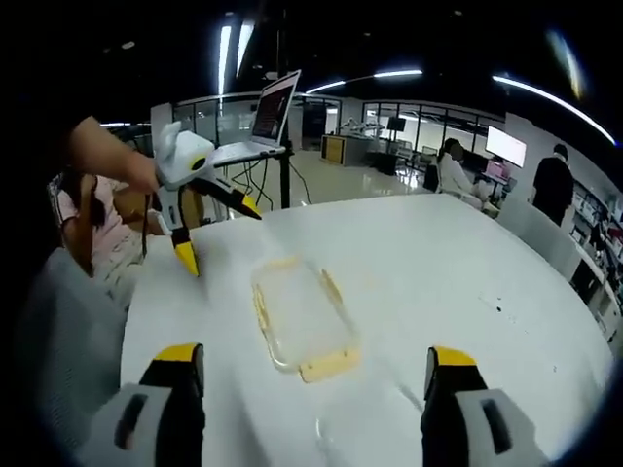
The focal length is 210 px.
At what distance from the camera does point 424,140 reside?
433.0 cm

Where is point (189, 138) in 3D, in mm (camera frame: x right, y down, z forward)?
(-160, -142, 201)

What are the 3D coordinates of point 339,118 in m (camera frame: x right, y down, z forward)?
(0.795, -3.954, 5.274)

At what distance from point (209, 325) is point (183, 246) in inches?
4.26

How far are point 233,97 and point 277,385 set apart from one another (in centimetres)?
653.7

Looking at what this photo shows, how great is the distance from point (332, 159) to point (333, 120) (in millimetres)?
1779

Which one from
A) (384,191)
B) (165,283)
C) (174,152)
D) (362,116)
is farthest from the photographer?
(362,116)

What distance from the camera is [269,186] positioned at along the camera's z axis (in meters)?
2.960

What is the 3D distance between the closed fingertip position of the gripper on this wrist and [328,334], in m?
0.116

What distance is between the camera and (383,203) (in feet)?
2.033

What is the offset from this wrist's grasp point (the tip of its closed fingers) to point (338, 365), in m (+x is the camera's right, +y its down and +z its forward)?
(0.016, 0.074, 0.070)

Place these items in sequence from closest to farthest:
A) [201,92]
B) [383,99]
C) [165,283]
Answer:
1. [165,283]
2. [201,92]
3. [383,99]

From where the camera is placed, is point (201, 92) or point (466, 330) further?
point (201, 92)

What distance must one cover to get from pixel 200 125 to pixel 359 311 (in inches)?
256.27

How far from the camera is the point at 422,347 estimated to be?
0.214 meters

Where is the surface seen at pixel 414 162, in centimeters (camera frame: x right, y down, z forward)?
(245.3, -207.3, 422.3)

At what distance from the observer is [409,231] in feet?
1.555

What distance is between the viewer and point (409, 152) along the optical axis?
4311 mm

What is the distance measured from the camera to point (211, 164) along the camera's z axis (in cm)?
26.5

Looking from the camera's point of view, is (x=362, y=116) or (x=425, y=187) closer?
(x=425, y=187)

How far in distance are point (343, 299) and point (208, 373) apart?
20.5 cm

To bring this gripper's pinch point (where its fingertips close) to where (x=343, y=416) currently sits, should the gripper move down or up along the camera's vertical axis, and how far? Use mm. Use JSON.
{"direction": "down", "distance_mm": 111}

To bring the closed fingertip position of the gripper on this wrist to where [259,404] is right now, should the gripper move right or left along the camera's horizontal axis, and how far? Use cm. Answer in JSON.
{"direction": "left", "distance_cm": 6.5}

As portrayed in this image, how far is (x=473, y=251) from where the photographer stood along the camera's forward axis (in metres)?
0.415

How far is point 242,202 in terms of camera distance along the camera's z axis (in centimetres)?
31.2

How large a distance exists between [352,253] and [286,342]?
8.59 inches

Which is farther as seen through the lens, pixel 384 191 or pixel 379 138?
pixel 379 138
